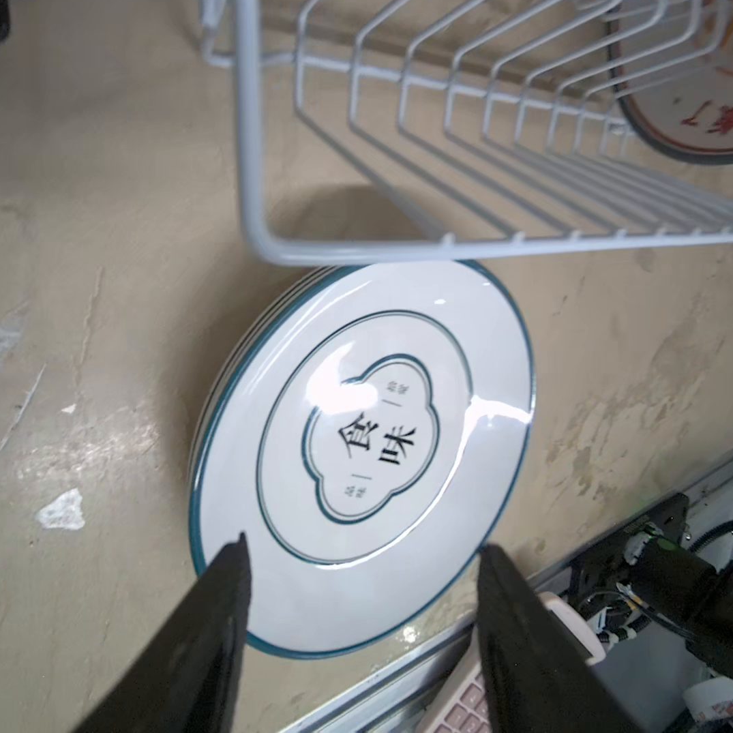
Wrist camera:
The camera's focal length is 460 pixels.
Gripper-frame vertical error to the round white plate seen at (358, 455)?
down by 0.087 metres
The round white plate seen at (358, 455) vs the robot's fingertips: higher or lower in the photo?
higher
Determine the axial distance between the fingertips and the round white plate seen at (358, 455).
approximately 0.125 metres
